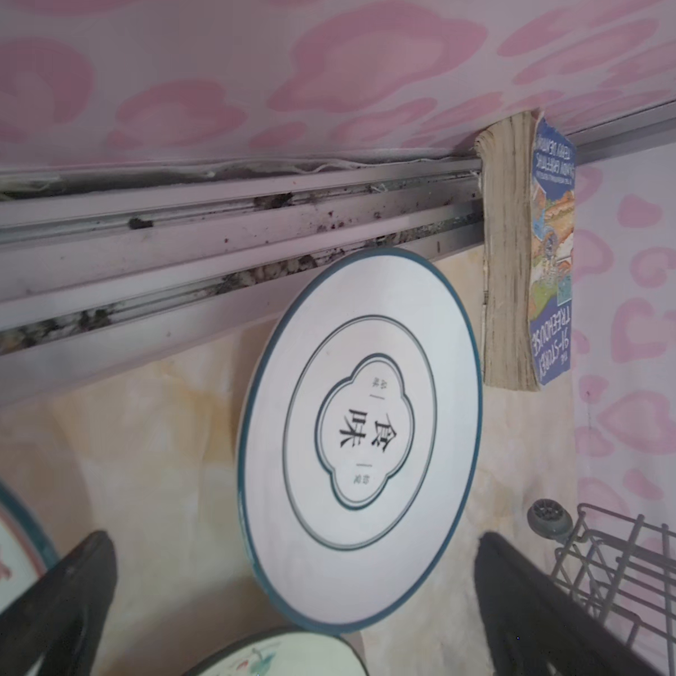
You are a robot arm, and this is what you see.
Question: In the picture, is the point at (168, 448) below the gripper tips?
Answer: No.

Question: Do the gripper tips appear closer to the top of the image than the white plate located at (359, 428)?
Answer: No.

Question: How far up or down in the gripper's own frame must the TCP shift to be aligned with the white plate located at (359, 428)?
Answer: Go 0.065 m down.

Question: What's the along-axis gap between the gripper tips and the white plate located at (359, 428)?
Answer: That'd be 0.126 m.

